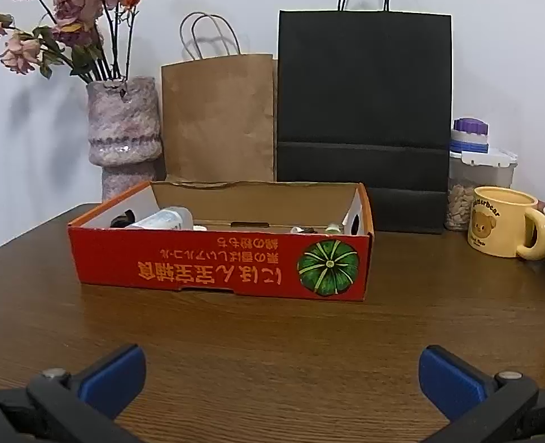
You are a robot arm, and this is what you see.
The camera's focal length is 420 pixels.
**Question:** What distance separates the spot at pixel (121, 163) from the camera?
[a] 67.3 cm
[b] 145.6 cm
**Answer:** [a]

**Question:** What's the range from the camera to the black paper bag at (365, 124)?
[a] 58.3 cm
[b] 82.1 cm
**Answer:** [a]

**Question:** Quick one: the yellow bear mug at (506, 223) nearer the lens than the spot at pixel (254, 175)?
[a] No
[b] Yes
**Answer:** [b]

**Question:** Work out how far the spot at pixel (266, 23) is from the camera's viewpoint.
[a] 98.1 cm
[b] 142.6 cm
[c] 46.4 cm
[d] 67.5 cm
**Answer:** [d]

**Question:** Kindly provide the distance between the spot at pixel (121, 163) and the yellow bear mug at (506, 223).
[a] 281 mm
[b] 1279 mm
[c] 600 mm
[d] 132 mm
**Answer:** [c]

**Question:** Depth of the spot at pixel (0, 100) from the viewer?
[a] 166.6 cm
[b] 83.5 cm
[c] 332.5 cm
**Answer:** [b]

